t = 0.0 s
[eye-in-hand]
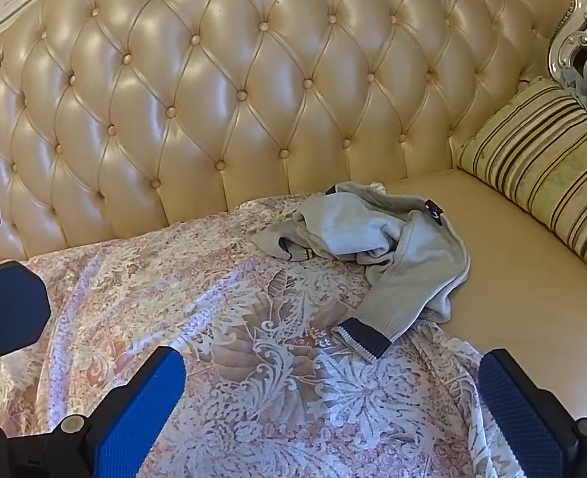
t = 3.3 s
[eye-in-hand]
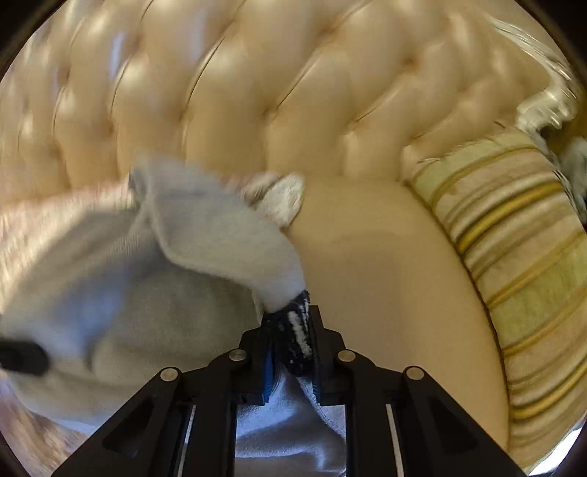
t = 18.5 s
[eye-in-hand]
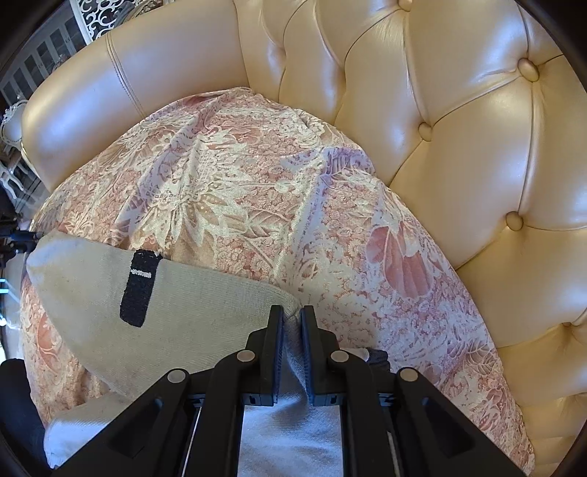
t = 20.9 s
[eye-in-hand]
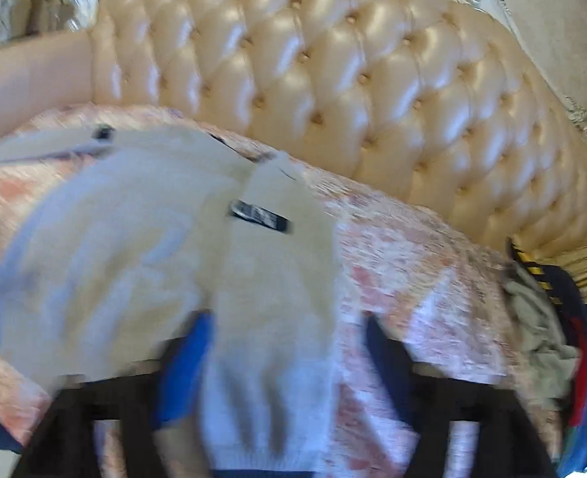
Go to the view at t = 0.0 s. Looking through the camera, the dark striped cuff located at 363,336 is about 39.9 cm away.
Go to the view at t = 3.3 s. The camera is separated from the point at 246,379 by 7.1 cm.
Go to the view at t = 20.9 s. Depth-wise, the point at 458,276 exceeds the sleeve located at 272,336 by 17.0 cm.
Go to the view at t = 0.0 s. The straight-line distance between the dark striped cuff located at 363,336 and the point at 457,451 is 17.4 cm.
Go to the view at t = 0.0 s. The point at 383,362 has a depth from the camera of 38.0 cm.
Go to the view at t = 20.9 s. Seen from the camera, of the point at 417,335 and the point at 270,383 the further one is the point at 417,335.
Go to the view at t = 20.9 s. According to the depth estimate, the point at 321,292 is 24.9 cm from the camera.
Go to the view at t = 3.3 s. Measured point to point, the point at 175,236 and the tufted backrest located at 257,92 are 27.6 cm apart.
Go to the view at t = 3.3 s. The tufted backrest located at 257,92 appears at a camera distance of 26.7 cm.
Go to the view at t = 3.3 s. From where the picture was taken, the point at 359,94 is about 28.3 cm away.
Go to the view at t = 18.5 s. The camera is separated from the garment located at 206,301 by 14.8 cm.
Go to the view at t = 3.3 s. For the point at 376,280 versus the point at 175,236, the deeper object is the point at 376,280.
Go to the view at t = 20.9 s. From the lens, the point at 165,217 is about 26.3 cm away.
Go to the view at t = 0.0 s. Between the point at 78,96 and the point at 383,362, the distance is 71.4 cm.
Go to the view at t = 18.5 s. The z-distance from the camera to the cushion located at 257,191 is 20.1 cm.
